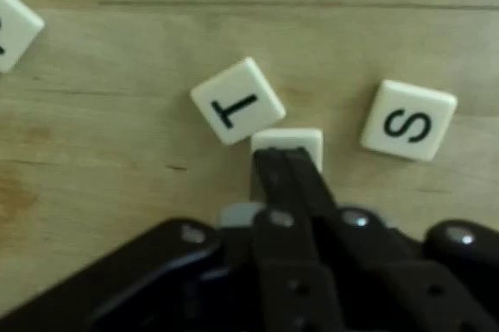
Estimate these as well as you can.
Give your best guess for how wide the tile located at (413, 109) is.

1.9cm

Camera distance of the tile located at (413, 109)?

15.9cm

